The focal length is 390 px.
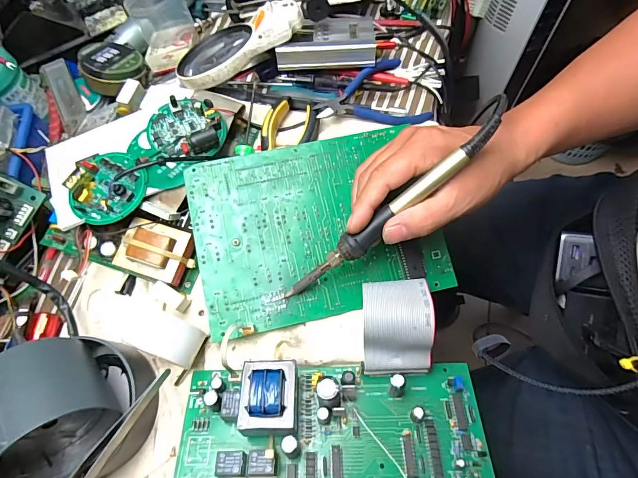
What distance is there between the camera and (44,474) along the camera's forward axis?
275 millimetres

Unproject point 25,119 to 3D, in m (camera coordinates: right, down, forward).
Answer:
(-0.304, -0.124, 0.400)

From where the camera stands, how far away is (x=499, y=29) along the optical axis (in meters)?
0.719

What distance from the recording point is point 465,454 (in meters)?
0.280

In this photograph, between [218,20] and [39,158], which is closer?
[39,158]

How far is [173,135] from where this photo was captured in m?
0.365

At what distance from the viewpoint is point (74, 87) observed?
442 millimetres

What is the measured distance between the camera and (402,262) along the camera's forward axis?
0.344 m

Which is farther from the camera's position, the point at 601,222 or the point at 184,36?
the point at 184,36

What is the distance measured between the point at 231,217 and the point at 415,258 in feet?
0.554

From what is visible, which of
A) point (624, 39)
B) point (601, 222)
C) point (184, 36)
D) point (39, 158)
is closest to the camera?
point (624, 39)

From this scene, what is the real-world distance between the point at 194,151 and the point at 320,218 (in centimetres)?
13.2

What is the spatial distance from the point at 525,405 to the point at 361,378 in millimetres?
219

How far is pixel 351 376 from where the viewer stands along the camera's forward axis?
304 mm

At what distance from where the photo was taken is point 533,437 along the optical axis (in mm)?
397

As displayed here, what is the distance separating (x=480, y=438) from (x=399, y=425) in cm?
5.9

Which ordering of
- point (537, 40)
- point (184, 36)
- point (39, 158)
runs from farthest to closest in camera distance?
point (537, 40) → point (184, 36) → point (39, 158)

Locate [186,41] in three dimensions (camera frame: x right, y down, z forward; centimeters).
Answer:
(-15.5, -23.2, 45.3)

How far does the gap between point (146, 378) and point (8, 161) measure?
10.18 inches

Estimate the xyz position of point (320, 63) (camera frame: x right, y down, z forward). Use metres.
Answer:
(0.002, -0.186, 0.410)

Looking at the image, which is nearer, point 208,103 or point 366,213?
point 366,213

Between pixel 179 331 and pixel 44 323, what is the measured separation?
0.455 feet

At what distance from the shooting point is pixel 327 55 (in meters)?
0.404
